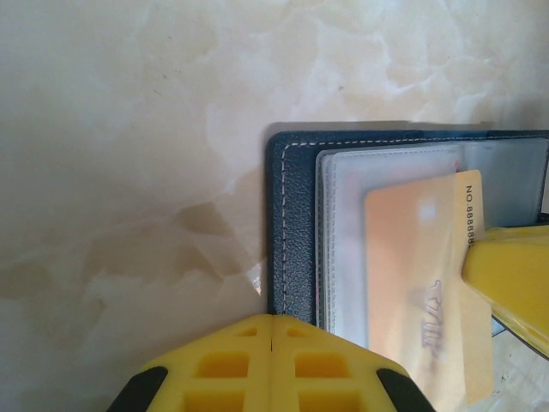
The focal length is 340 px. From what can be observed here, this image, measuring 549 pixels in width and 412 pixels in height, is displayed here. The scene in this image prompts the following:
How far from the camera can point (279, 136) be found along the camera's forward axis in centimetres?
8.5

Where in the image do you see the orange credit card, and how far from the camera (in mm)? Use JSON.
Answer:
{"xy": [420, 284], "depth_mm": 113}

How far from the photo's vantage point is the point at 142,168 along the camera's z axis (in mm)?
70

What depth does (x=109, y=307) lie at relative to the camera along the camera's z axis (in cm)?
7.1

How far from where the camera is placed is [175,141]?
0.07 metres

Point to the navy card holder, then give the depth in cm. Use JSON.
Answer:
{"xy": [292, 233], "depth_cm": 8.9}

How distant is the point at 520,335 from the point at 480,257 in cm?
4.4

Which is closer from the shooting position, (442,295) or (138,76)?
(138,76)

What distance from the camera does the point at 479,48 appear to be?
0.13 m

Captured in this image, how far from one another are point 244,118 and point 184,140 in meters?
0.01

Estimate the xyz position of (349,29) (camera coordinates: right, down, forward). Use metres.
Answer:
(0.022, -0.049, 0.091)

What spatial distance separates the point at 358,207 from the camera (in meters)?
0.10

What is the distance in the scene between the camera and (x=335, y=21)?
88 millimetres

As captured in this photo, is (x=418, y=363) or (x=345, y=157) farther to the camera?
(x=418, y=363)

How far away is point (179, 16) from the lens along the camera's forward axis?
68 mm

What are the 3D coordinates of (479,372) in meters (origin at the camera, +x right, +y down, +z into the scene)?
(0.088, 0.068, 0.139)

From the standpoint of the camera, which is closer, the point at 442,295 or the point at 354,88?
the point at 354,88

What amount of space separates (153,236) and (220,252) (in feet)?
0.06

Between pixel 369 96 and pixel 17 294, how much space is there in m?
0.10
